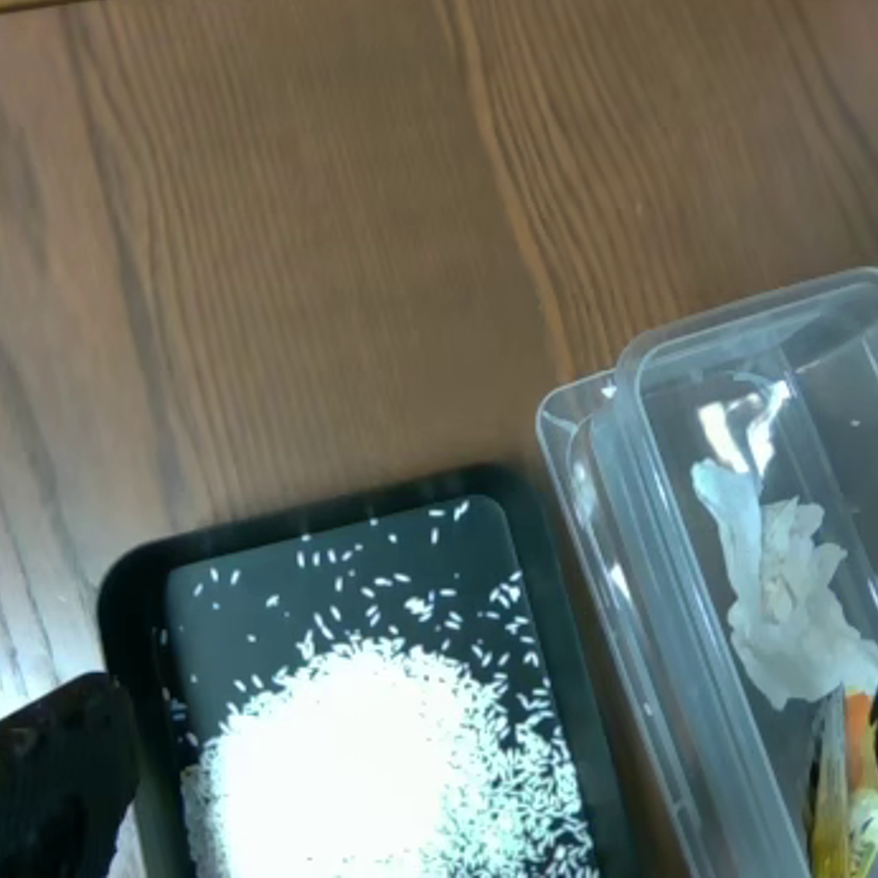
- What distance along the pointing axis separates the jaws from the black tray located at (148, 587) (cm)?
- 22.3 centimetres
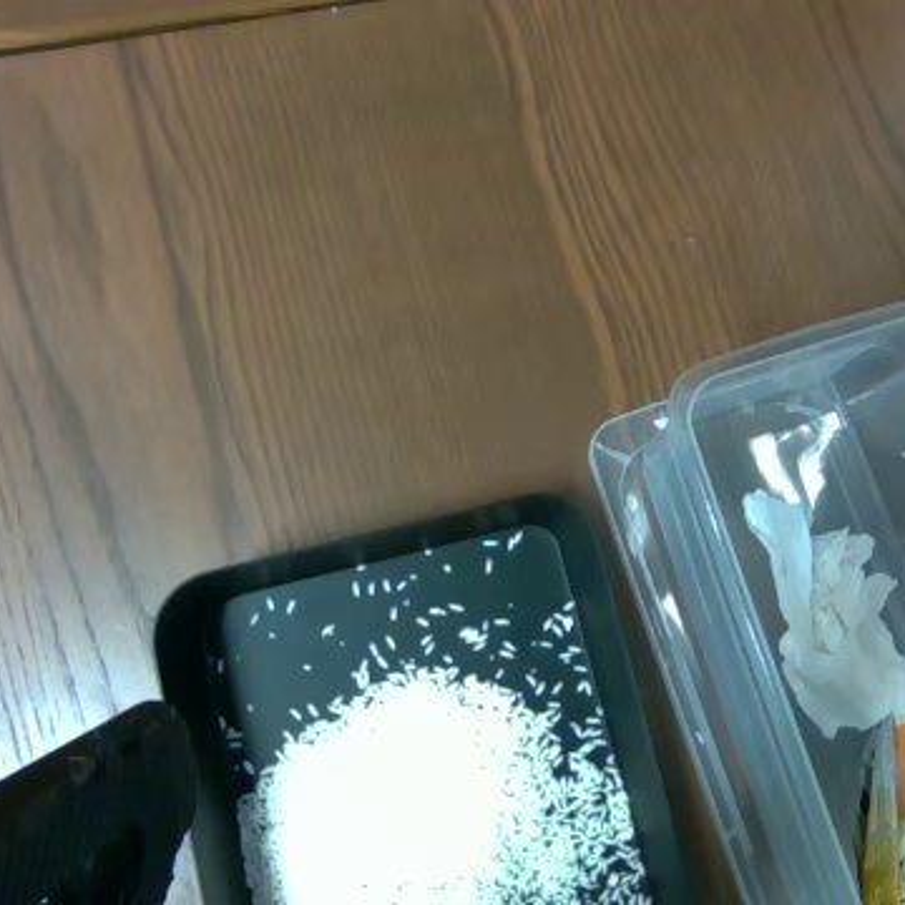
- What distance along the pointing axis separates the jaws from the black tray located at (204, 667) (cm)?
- 21.1 centimetres
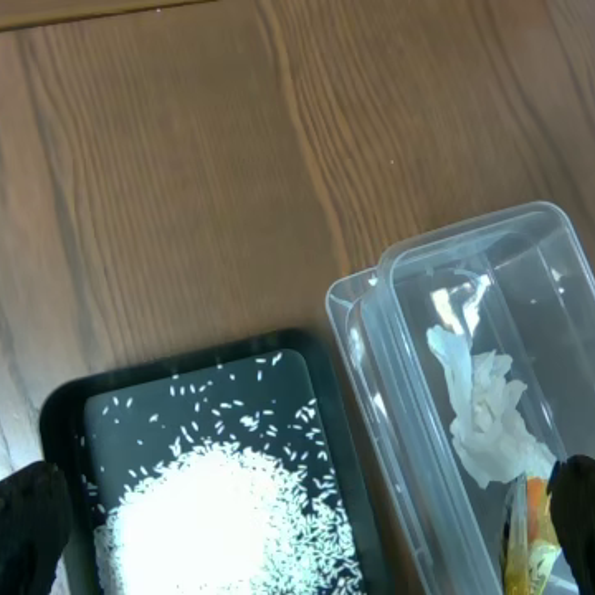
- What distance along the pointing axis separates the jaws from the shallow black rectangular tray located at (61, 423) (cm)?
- 21.4 centimetres
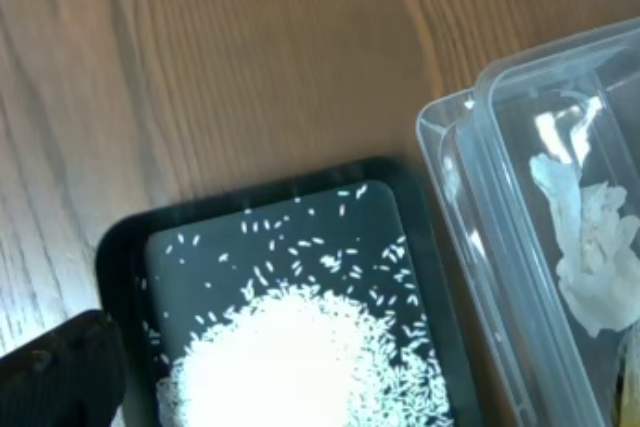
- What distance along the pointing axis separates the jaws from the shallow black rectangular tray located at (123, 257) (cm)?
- 21.9 centimetres
